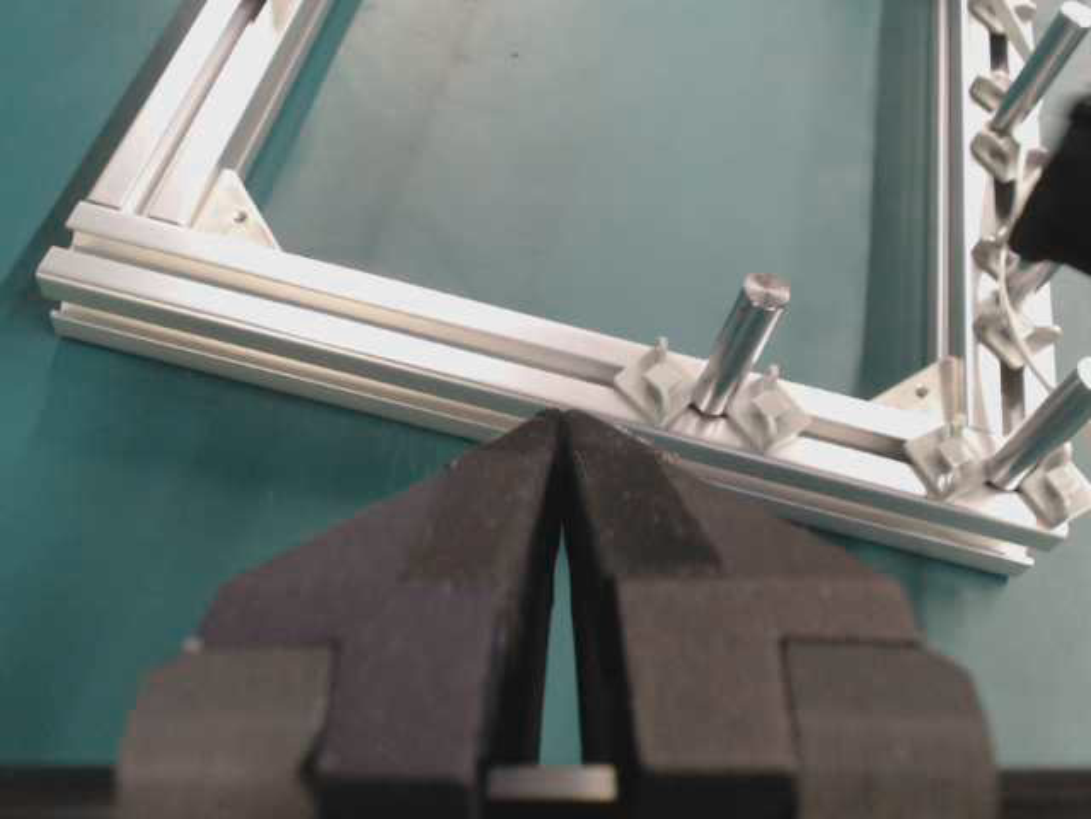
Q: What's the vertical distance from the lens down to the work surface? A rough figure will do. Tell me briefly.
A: It's 29 cm up.
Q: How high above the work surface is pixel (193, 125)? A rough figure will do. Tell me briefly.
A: Its height is 2 cm.
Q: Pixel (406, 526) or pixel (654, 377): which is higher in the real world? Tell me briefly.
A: Pixel (406, 526) is higher.
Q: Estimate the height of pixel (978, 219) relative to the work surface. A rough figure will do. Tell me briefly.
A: It's 3 cm up.
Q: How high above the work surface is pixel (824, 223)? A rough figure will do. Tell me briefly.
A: It's 0 cm up.
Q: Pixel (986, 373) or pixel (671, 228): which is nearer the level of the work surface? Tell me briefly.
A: It's pixel (671, 228).
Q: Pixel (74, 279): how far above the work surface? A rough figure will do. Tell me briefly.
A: It's 3 cm up.
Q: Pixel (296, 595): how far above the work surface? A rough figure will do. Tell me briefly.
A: Its height is 22 cm.
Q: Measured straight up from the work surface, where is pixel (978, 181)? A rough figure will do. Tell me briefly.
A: Its height is 3 cm.
